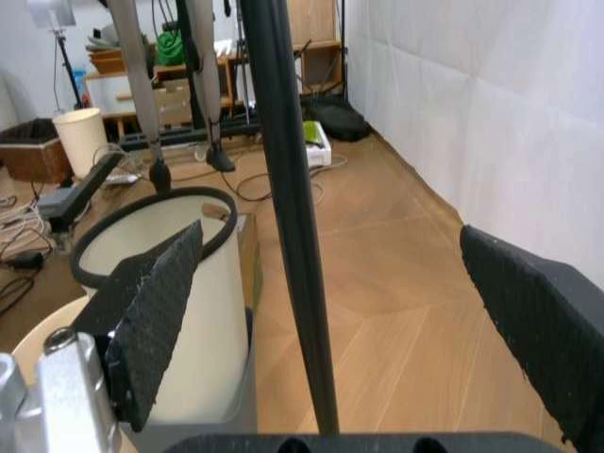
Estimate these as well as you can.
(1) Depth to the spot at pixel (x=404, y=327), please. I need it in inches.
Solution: 33.3
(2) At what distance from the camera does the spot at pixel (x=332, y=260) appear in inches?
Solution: 42.7
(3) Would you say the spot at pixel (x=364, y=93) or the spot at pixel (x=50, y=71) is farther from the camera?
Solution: spot at pixel (x=50, y=71)
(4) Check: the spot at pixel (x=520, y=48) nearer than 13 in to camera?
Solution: no
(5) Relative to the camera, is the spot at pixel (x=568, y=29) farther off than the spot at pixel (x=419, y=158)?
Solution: no
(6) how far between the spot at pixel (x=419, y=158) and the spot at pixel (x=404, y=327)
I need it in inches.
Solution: 26.5
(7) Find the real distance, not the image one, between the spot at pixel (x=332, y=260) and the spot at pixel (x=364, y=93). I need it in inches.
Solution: 44.3
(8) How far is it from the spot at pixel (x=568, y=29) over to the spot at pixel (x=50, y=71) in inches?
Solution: 118.0
